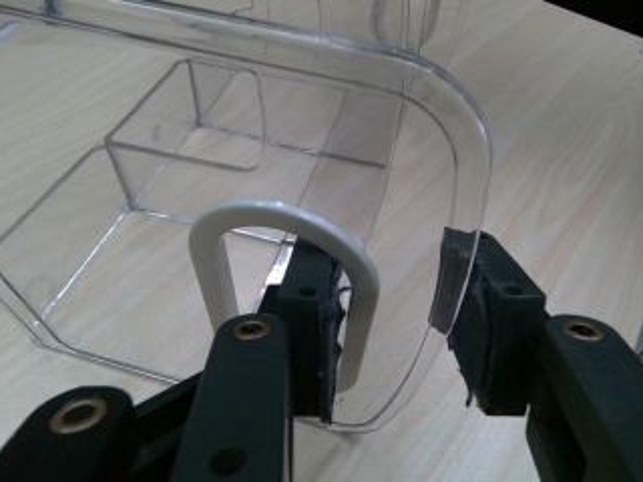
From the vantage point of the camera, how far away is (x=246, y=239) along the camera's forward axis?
22.0 centimetres

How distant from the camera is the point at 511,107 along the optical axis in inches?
12.43

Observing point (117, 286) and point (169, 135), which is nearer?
point (117, 286)

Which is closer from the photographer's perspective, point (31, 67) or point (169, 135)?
point (169, 135)

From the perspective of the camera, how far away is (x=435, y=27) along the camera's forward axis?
391mm

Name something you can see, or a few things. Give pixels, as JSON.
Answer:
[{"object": "white loop handle", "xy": [220, 242]}, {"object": "clear end wall", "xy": [412, 201]}]

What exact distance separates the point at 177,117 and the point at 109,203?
79mm

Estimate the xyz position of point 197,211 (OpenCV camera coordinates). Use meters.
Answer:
(-0.063, -0.015, 0.231)

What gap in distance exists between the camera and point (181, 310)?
0.632ft

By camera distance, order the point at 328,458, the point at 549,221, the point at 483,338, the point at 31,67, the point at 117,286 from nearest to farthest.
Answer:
the point at 483,338
the point at 328,458
the point at 117,286
the point at 549,221
the point at 31,67

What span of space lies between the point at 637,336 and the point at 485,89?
0.693ft

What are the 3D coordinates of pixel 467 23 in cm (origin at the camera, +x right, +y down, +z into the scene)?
(13.8, -20.7, 40.3)

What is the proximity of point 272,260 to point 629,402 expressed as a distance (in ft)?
0.57

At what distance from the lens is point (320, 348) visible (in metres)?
0.08

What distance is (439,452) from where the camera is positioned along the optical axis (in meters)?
0.16

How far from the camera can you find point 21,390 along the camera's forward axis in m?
0.17

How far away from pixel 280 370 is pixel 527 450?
0.472 feet

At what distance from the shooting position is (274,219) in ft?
0.30
